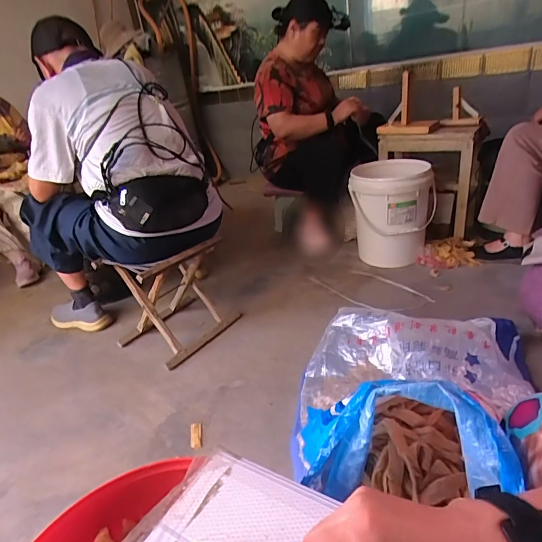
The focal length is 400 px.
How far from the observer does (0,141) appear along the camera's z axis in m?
1.861

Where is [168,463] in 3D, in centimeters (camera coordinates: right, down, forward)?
(-11.4, 21.6, 44.9)

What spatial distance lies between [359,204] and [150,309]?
80.8 cm

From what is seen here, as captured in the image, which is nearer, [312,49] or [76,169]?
[76,169]

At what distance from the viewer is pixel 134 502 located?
17.61 inches

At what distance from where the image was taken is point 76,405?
3.458ft

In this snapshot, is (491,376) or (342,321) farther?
(342,321)

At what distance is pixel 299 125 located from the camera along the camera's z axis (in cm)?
152.0

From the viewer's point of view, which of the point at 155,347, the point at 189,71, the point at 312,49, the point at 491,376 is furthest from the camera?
the point at 189,71

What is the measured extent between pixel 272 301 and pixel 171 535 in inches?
41.29

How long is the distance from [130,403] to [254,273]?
71.4cm

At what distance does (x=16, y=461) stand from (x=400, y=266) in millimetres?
1325

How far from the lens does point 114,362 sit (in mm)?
1194

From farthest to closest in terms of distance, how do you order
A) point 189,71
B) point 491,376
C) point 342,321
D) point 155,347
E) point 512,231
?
point 189,71
point 512,231
point 155,347
point 342,321
point 491,376

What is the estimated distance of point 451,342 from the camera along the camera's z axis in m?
0.897

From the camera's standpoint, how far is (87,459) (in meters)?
0.913

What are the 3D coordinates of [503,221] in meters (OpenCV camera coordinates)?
(0.807, -0.172, 1.390)

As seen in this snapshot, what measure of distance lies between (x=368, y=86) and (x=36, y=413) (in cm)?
207.4

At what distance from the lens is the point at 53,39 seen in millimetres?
1122

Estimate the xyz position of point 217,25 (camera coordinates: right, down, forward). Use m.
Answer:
(-0.316, -1.452, 2.364)

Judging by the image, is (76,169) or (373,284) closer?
(76,169)

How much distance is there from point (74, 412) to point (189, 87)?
2.222m

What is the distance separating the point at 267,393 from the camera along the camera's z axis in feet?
3.329
